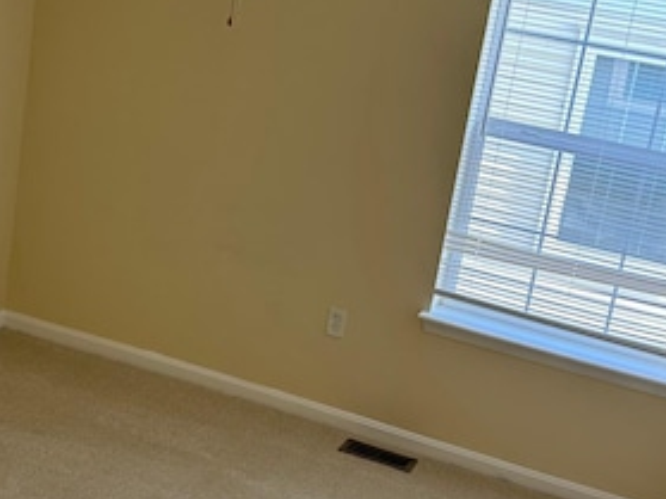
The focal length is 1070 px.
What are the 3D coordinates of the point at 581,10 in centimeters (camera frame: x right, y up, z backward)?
(88, 85, -382)

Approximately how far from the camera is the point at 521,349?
413 centimetres

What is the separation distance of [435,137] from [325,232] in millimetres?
596

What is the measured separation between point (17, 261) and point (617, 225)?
2576 millimetres

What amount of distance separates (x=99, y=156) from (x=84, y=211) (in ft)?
0.85

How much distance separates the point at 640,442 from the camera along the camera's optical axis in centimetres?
408

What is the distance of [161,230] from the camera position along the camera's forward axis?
4.52m

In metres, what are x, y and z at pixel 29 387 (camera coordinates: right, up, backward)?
(-1.23, -0.56, -4.32)

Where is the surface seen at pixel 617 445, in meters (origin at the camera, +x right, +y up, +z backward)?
(1.05, -0.72, -4.11)

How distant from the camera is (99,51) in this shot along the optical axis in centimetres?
440

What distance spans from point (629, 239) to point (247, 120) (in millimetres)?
1523

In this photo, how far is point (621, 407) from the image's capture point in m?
4.07

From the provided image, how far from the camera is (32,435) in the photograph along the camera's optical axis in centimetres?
395

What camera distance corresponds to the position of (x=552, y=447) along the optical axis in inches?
165

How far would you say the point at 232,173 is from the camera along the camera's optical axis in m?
4.36

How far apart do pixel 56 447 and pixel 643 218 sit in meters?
2.28

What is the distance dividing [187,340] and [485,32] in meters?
1.81

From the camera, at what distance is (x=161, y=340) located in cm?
465
